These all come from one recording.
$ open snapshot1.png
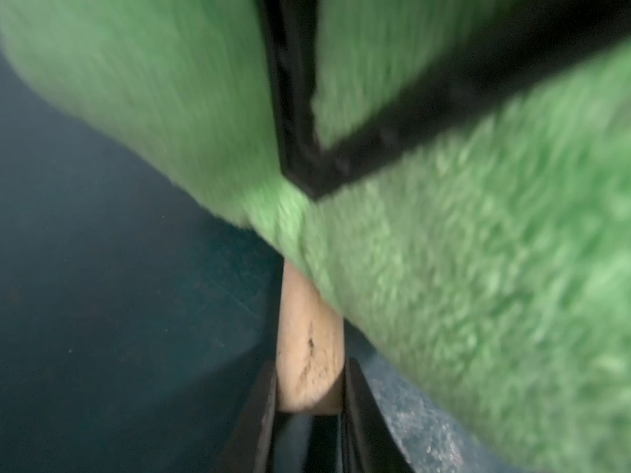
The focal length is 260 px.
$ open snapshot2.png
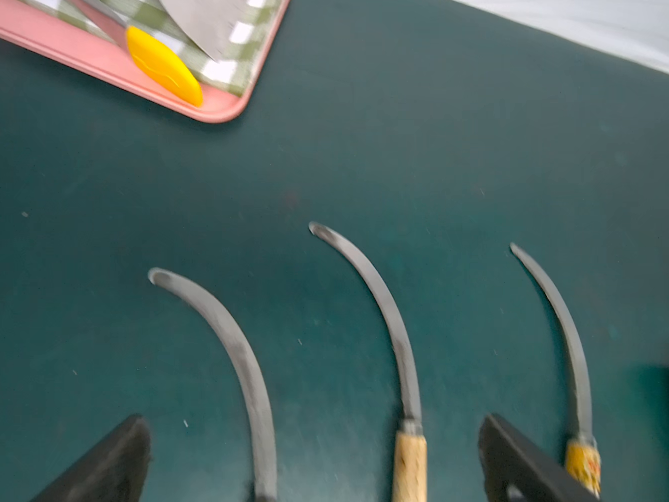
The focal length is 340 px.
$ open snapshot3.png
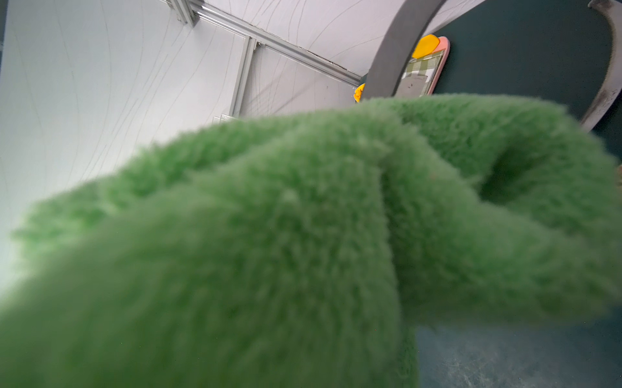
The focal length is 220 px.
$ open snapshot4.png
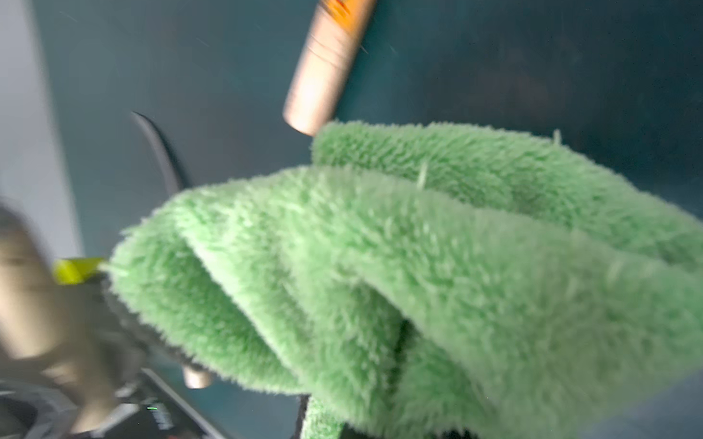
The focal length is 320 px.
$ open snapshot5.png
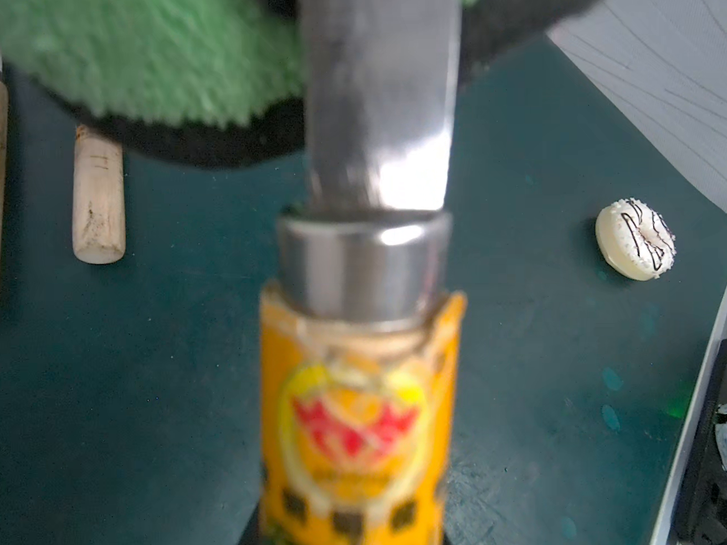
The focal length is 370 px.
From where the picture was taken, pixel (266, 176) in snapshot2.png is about 282mm away.
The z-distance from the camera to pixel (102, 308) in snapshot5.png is 183mm.
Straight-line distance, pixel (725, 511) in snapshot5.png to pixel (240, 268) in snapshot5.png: 367mm.
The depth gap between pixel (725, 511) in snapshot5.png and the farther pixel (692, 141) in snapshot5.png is 188mm.
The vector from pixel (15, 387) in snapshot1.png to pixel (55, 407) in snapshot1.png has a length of 14mm.
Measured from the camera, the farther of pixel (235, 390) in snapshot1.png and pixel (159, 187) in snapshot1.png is pixel (159, 187) in snapshot1.png.
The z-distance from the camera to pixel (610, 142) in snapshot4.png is 119mm.
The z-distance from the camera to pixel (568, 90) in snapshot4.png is 124mm.
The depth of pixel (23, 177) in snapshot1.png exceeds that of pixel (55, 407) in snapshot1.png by 28mm.
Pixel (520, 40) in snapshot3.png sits 316mm from the camera.
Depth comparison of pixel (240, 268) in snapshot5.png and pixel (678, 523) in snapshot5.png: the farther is pixel (678, 523) in snapshot5.png.
